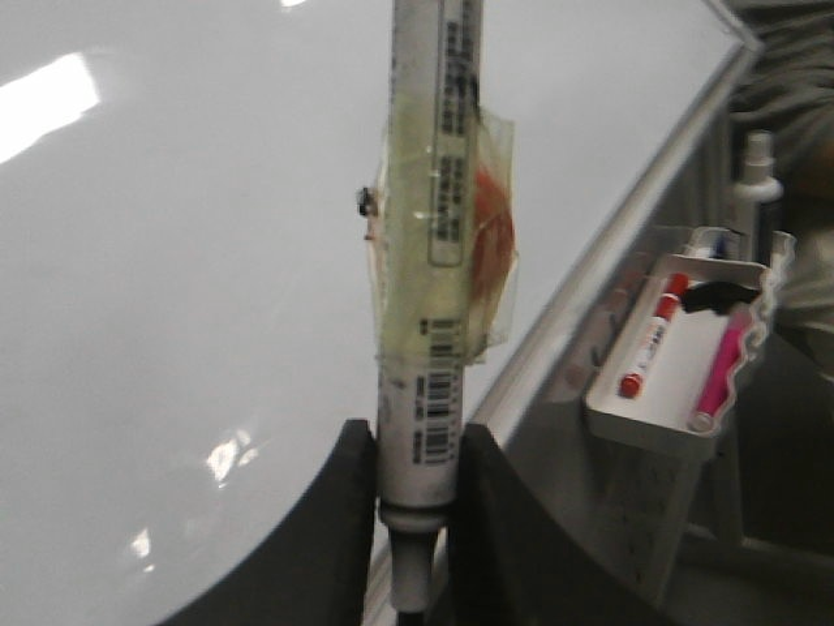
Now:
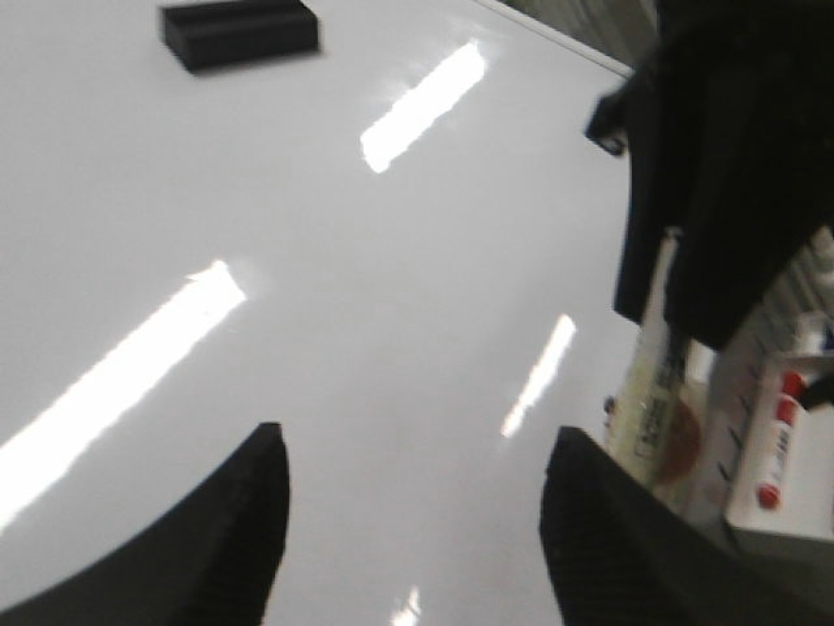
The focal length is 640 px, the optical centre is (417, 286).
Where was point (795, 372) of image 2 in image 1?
[684, 274]
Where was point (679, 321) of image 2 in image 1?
moved
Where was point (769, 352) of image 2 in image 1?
[662, 253]
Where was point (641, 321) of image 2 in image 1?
moved
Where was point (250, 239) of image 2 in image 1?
out of view
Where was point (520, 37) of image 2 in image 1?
out of view
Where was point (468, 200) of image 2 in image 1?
out of view
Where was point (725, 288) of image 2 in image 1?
moved
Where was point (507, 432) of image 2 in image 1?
hidden
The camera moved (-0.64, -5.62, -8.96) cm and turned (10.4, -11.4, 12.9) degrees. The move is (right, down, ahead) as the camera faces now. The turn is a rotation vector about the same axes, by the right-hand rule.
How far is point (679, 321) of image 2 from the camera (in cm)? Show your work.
Match in image 1: it moved, so can't triangulate
Estimated depth ~ 18.3 cm
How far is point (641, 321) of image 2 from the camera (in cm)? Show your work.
Match in image 1: it moved, so can't triangulate
Estimated depth ~ 20.0 cm
